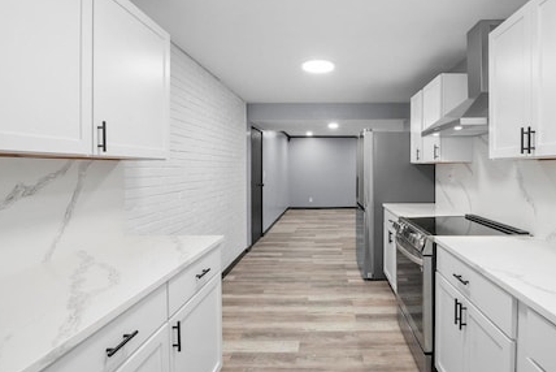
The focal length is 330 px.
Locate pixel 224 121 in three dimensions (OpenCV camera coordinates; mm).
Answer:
(-651, -838, 4333)

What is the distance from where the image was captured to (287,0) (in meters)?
1.98

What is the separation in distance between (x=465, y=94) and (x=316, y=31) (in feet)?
4.87

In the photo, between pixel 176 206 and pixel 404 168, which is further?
pixel 404 168

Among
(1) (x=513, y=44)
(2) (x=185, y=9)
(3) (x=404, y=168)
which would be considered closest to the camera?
(1) (x=513, y=44)

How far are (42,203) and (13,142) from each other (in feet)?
2.15

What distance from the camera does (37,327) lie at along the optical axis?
104 cm

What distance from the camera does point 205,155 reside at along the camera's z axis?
12.4 ft

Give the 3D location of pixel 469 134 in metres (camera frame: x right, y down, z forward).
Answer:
(1.75, -0.47, 2.75)

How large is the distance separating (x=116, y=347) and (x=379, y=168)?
334cm

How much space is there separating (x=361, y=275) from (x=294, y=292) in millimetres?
981

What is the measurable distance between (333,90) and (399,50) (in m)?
1.62

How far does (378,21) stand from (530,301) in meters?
1.95

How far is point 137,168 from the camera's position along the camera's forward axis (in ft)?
8.22

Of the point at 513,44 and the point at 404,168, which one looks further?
the point at 404,168

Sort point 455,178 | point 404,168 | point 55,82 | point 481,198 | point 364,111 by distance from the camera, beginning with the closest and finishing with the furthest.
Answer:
1. point 55,82
2. point 481,198
3. point 455,178
4. point 404,168
5. point 364,111

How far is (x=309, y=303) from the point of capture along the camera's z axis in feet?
11.1

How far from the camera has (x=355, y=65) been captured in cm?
323

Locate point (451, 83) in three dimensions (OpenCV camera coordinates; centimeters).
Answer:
(157, -93, 274)

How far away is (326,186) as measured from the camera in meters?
10.1

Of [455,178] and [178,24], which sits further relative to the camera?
[455,178]

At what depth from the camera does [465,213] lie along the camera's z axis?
3.07 metres

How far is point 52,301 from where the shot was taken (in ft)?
4.08
